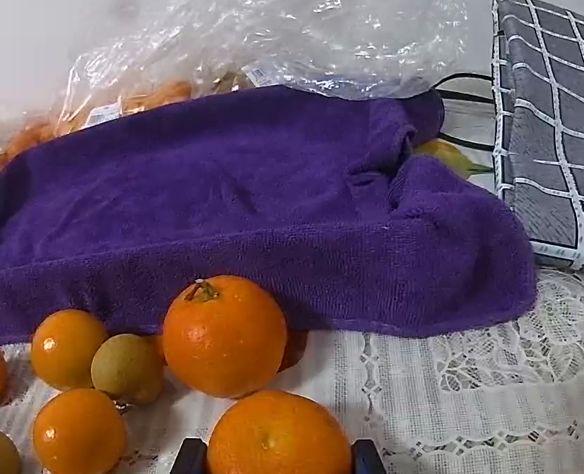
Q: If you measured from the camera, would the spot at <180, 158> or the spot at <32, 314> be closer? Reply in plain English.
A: The spot at <32, 314> is closer.
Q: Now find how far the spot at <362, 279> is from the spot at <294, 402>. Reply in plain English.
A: About 5.9 cm.
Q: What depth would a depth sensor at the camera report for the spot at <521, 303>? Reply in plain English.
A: Depth: 15.3 cm.
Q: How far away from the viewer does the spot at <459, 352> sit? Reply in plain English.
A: The spot at <459, 352> sits about 14.5 cm away.
